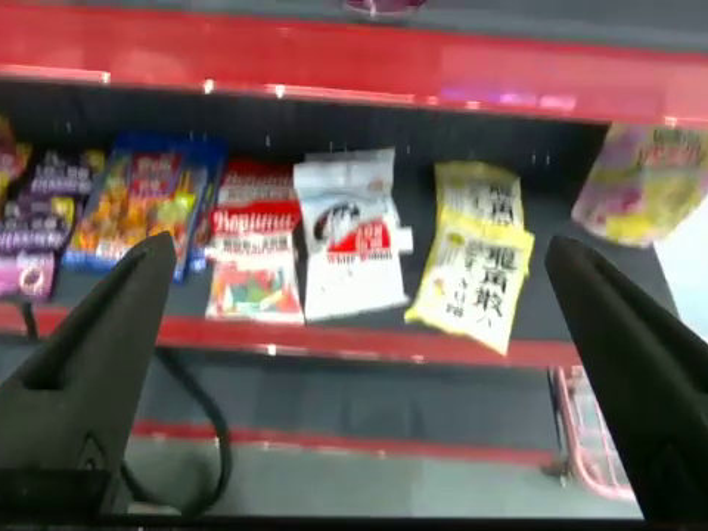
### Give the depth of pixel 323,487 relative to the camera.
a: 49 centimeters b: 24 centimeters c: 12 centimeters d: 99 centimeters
d: 99 centimeters

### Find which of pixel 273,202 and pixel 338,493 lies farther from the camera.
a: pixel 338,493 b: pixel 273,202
a: pixel 338,493

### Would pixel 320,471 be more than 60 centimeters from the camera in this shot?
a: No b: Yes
b: Yes

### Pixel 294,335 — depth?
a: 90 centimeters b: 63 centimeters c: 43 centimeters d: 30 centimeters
b: 63 centimeters

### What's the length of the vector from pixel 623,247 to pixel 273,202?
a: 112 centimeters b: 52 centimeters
b: 52 centimeters

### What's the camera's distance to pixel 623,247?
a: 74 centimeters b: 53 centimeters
a: 74 centimeters

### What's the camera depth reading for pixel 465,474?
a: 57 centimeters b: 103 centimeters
b: 103 centimeters

